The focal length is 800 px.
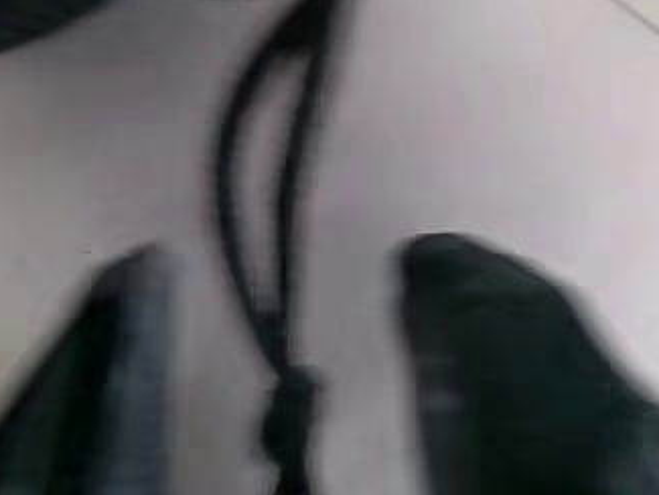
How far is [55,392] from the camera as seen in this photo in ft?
0.222

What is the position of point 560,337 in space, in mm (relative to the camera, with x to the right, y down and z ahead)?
(21, 8, 77)

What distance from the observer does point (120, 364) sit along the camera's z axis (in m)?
0.069

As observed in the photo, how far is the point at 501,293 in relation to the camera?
82 millimetres

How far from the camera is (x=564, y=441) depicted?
0.069m

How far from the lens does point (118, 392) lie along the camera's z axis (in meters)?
0.067

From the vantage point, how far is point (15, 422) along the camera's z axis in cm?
6.8

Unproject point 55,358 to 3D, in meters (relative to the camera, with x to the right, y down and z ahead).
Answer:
(-0.026, 0.011, 0.074)

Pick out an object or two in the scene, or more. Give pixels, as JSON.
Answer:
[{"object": "cord", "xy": [272, 193]}]

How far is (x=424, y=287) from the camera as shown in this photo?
0.091 meters

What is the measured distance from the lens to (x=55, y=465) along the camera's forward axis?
6.1 centimetres
